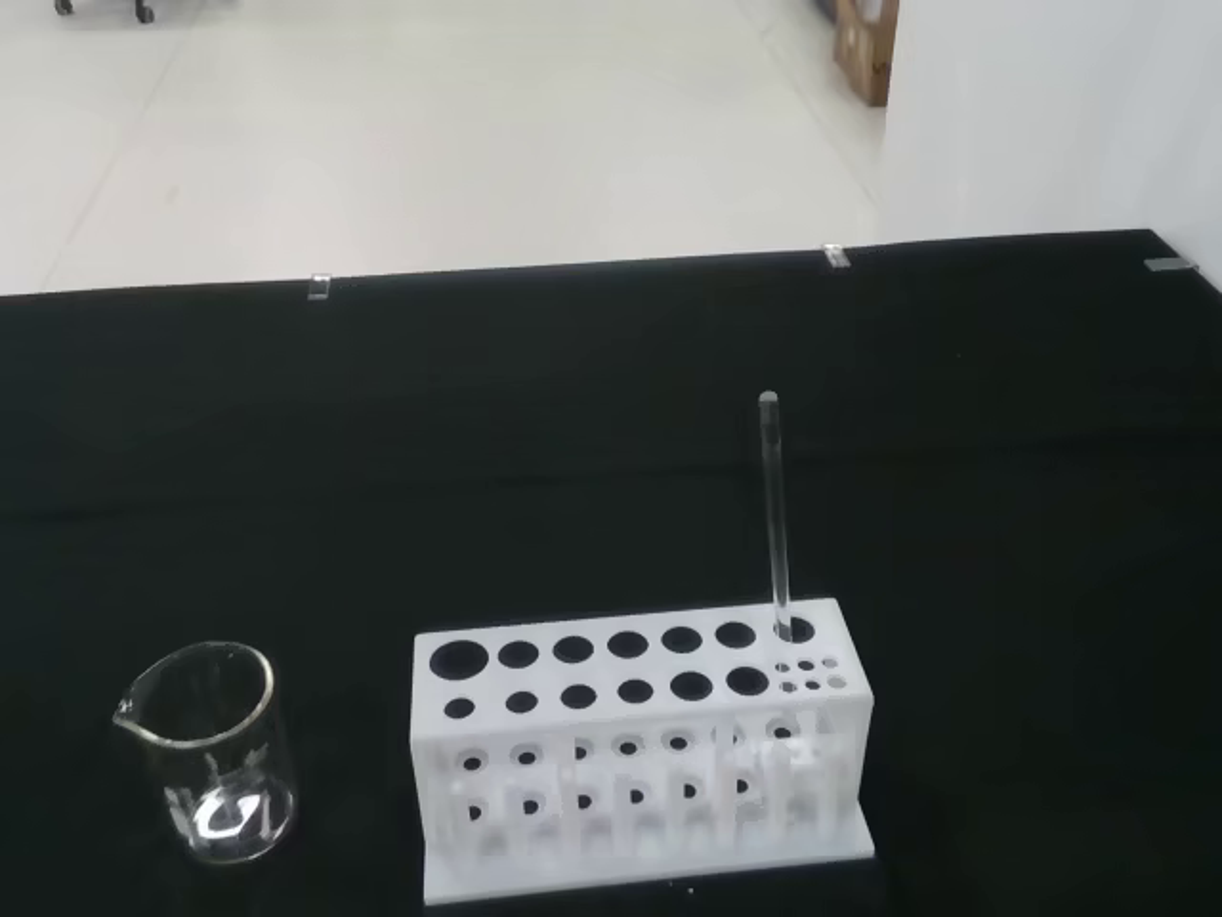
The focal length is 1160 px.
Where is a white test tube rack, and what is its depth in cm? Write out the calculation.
Position in the image: (642, 753)
Endpoints: (415, 770), (868, 729)
Span in the image = √((868 − 415)² + (770 − 729)²) = 455 px
Physical span ≈ 22.7 cm
Distance = focal length × physical span / span in the image = 1160 × 22.7 / 455 = 57.9 cm
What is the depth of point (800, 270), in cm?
113.0
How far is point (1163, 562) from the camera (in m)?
0.784
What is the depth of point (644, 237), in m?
2.802
